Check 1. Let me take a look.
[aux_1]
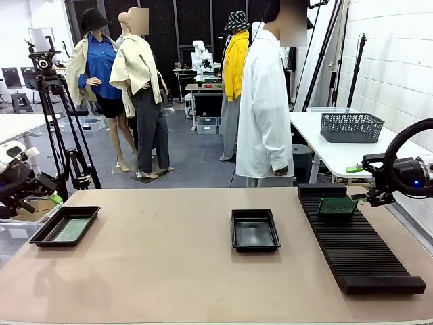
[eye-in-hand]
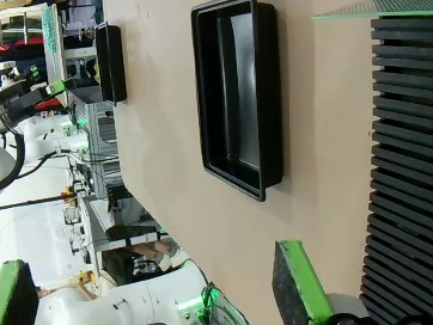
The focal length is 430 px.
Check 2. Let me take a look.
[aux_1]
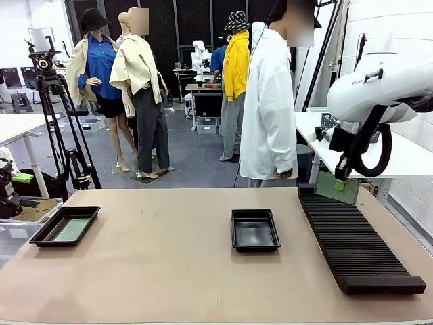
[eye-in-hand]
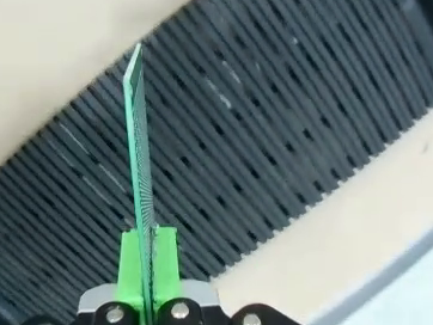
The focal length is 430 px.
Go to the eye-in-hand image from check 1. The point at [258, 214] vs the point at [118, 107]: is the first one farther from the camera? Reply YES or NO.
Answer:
NO
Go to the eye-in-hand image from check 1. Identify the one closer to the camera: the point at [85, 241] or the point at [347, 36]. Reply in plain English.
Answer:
It looks like the point at [347, 36] is nearer.
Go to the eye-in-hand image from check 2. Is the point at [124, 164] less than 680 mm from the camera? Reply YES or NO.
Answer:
YES
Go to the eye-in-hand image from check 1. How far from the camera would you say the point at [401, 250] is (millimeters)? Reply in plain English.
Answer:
Around 255 mm.
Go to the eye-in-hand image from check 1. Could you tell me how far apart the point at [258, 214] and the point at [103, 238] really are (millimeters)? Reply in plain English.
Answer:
About 2485 mm apart.
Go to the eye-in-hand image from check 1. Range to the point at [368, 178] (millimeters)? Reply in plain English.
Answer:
About 301 mm from the camera.
